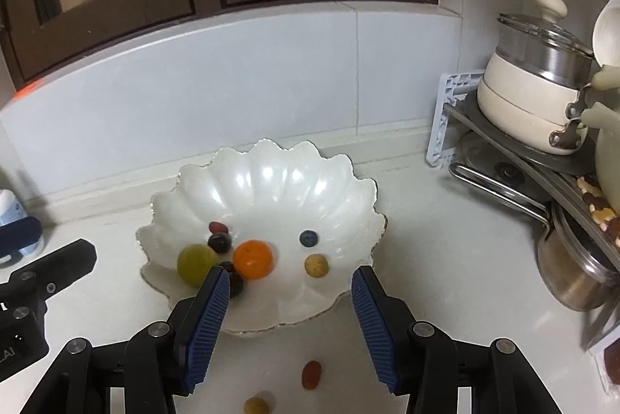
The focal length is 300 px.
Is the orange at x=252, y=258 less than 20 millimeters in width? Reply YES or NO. NO
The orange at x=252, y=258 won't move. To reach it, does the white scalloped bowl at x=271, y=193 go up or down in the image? Down
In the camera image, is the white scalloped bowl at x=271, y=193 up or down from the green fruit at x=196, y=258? Up
